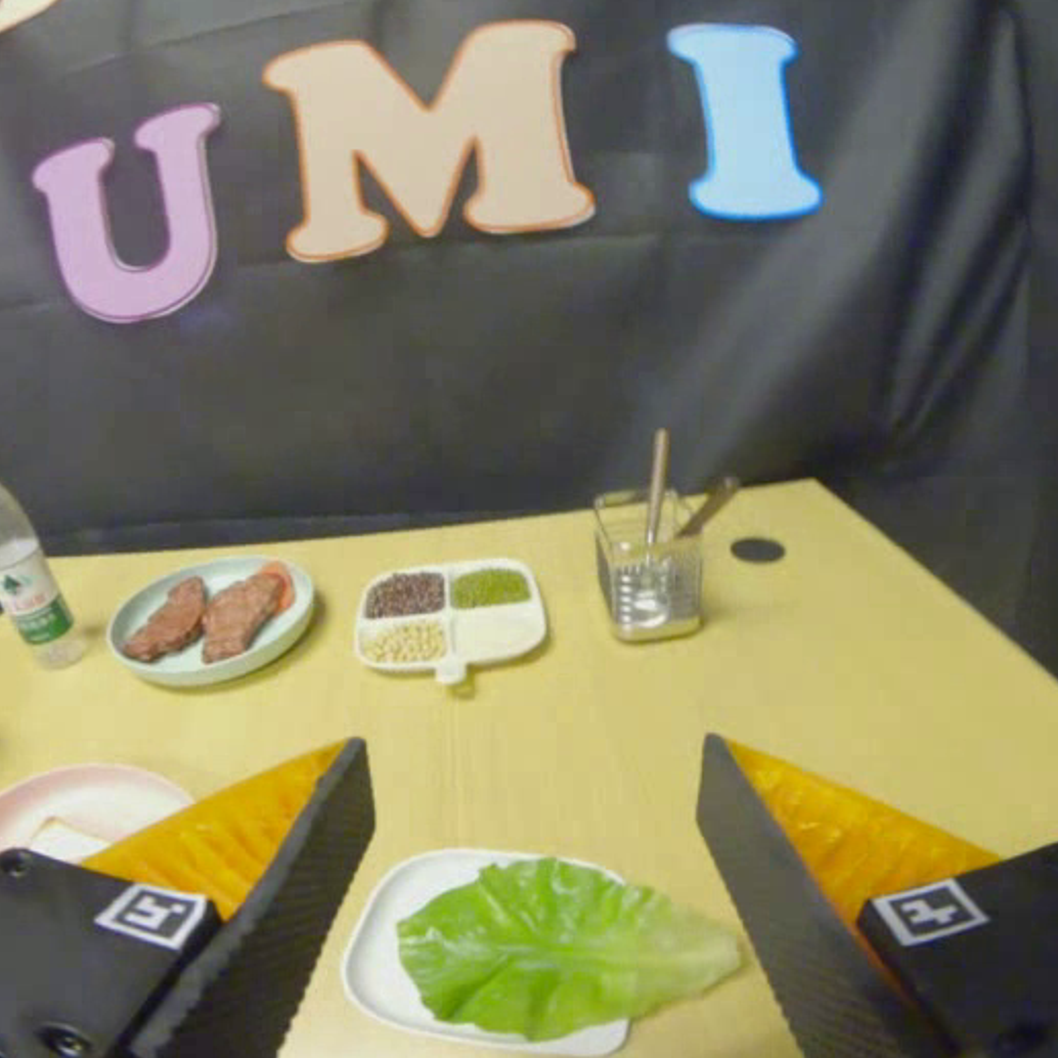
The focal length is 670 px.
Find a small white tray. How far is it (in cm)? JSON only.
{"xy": [500, 631], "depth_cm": 52.3}
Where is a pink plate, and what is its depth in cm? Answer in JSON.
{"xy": [107, 801], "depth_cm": 32.0}
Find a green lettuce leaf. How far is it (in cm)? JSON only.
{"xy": [553, 948], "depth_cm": 24.5}
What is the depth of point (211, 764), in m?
0.39
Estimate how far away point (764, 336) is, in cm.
80.2
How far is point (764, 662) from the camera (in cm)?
47.4
